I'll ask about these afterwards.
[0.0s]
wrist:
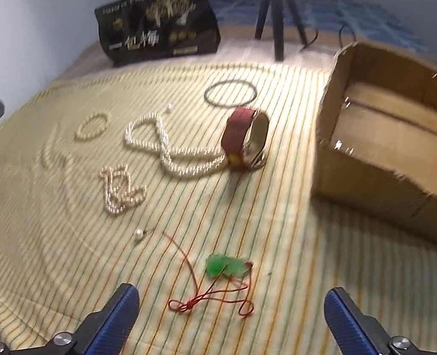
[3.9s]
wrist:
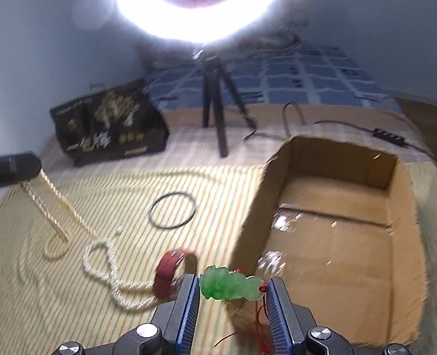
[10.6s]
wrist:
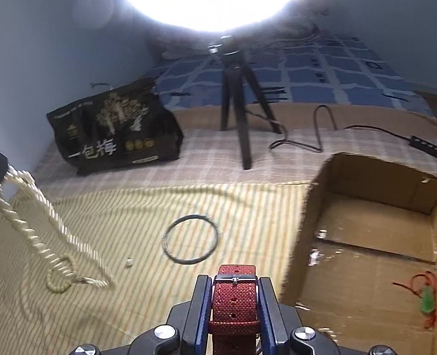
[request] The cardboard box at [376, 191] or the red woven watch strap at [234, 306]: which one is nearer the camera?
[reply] red woven watch strap
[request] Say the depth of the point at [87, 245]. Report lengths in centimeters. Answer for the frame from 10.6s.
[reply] 33.4
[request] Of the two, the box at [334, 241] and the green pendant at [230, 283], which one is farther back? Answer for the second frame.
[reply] box
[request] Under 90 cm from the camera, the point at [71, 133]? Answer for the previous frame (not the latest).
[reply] Yes.
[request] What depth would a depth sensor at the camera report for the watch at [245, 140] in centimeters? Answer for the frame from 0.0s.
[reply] 22.0
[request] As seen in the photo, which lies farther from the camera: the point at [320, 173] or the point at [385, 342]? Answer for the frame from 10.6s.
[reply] point at [320, 173]
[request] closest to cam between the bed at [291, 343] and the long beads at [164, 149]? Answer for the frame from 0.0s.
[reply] bed
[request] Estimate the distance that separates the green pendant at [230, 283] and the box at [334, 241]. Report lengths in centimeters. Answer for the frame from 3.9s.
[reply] 21.5
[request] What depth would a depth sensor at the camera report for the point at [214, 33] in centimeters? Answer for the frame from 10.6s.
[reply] 33.7
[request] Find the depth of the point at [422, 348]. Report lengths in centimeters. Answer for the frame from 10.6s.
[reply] 14.8
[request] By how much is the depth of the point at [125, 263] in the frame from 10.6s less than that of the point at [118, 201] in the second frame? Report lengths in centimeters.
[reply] 10.1
